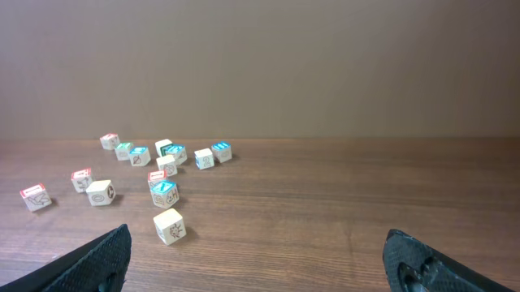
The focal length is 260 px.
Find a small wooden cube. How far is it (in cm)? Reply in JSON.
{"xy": [100, 190], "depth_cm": 42.6}
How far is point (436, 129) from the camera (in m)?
0.595
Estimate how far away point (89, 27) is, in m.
0.581
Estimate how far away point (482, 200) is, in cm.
39.1
